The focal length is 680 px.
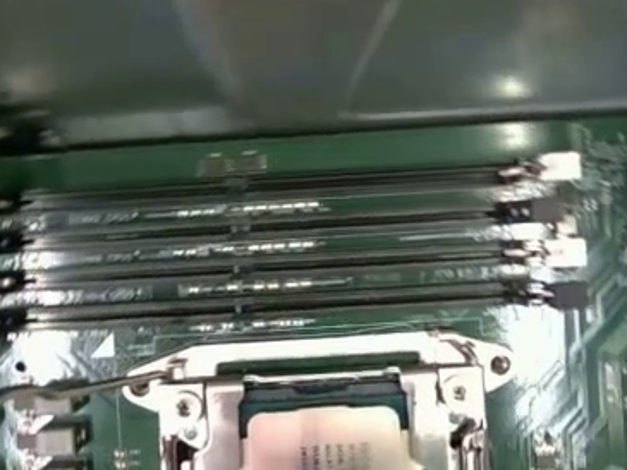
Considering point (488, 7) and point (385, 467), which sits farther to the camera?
point (385, 467)

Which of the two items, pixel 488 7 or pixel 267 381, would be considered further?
pixel 267 381

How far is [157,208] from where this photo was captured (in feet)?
0.574

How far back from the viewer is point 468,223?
0.177 metres

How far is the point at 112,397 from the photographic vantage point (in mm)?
176

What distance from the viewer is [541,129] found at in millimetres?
181

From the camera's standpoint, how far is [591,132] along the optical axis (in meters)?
0.182

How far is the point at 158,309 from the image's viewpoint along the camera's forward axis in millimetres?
176

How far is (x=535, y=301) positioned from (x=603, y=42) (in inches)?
3.11

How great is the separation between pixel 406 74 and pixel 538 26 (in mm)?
33

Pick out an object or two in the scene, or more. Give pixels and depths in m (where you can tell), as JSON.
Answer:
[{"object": "case wall", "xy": [284, 2]}, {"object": "thin wire lever", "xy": [62, 393]}, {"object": "cpu cover", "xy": [210, 415], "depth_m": 0.169}]

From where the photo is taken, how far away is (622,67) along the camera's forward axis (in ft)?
0.453

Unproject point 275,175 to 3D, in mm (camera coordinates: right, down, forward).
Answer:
(-10, -15, 177)

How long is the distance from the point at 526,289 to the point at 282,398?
6.7 centimetres

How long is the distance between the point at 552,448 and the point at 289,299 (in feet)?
0.259

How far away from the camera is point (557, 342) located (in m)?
0.182

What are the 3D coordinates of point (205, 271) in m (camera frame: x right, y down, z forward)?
(-0.028, 0.010, 0.175)
